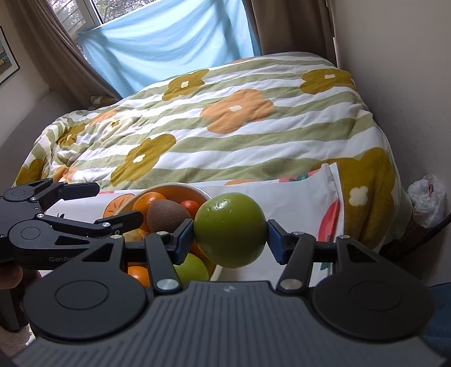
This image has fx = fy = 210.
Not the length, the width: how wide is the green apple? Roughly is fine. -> 5 centimeters
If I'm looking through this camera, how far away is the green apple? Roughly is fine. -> 12 centimeters
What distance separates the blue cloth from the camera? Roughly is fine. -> 124 centimeters
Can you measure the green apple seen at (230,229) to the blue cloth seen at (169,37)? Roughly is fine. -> 157 centimeters
